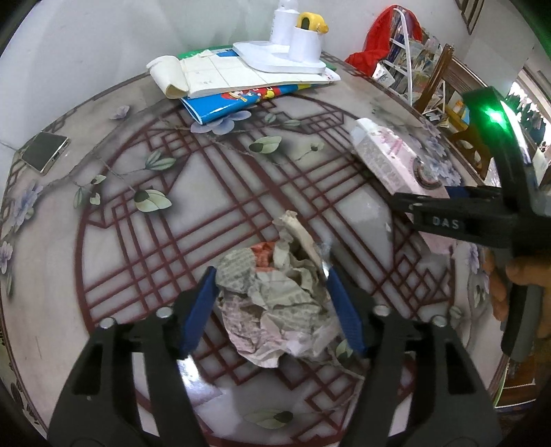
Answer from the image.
Estimate the distance from the camera to the crumpled newspaper wad. Answer in a sentence.

Along the camera's viewing axis, the crumpled newspaper wad is 4.3in out.

which one is more distant the patterned table near [138, 220] or the spot at [353, 206]
Answer in a sentence.

Comparing how far the patterned table near [138, 220] and the spot at [353, 206] are from the camera, the farther is the spot at [353, 206].

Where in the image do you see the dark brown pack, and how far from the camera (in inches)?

I can't answer that: there isn't a dark brown pack in the photo.

Depth ordering question: the spot at [304, 205] in front of the spot at [443, 140] relative to the camera?

Yes.

Estimate how far from the lens the spot at [295, 358] is. Answer in a sentence.

The spot at [295, 358] appears at a camera distance of 5.1in.

